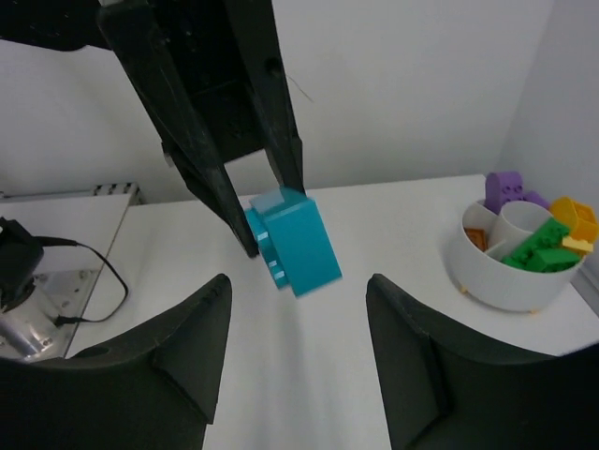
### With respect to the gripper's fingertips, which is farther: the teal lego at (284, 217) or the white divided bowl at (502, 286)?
white divided bowl

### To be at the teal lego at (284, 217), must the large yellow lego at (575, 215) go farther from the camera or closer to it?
closer

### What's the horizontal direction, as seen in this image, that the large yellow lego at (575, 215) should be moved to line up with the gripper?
left

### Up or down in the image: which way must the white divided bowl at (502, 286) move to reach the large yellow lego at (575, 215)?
up

